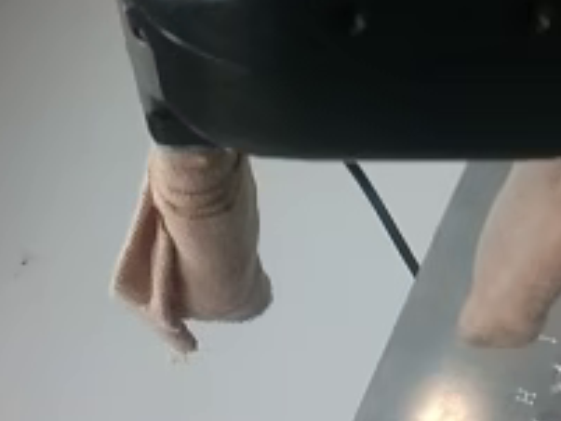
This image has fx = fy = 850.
Of the two, pixel (542,397) and pixel (118,196), the farther is pixel (118,196).
Of the two, pixel (277,246) and pixel (526,352), the farther is pixel (277,246).
The vector from pixel (1,271) to pixel (118,196) has a length of 22 centimetres.
From the lens, pixel (1,271) is about 136 centimetres away.
Pixel (93,51) is at a depth of 153 centimetres.
